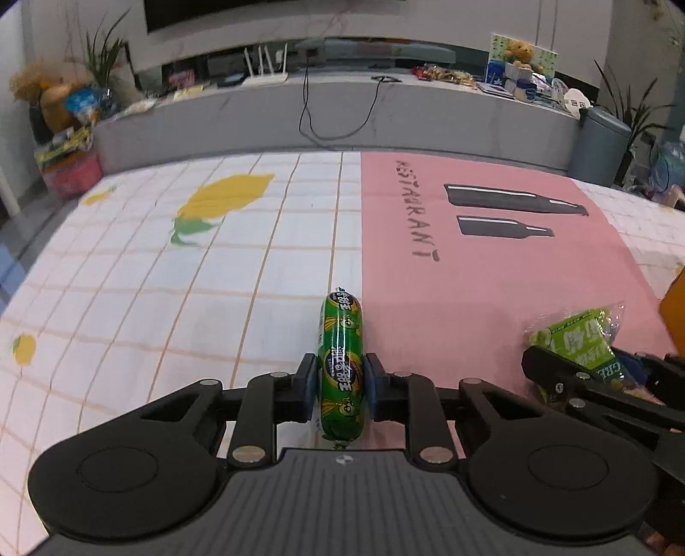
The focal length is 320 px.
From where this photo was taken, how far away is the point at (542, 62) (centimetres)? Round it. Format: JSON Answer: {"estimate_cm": 106}
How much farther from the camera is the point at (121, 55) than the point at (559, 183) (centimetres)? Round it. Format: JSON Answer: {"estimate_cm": 70}
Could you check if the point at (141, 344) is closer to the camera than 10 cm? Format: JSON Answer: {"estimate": false}
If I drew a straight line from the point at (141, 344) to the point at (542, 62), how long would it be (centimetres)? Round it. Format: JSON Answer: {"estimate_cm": 182}
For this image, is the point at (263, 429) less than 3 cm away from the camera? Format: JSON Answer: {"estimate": false}
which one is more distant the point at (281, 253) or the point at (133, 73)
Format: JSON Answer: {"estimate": "point at (133, 73)"}
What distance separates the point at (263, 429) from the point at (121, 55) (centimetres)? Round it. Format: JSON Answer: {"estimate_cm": 195}
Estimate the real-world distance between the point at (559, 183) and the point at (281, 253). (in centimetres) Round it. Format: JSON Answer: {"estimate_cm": 35}
